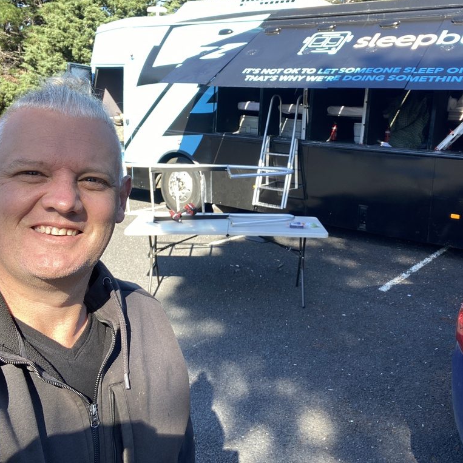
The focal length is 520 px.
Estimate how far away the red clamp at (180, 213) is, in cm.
562.5
